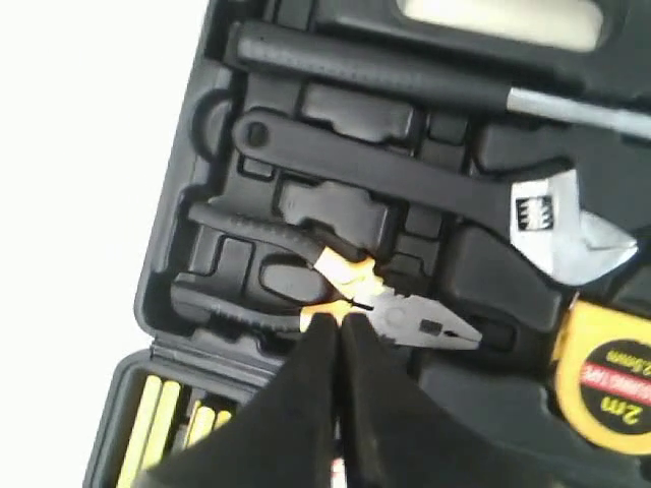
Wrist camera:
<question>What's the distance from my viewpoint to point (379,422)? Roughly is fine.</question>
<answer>71 millimetres</answer>
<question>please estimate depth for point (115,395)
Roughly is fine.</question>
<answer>252 millimetres</answer>
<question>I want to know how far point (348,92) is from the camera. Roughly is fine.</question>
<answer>240 millimetres</answer>
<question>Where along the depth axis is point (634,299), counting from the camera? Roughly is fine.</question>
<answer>226 millimetres</answer>
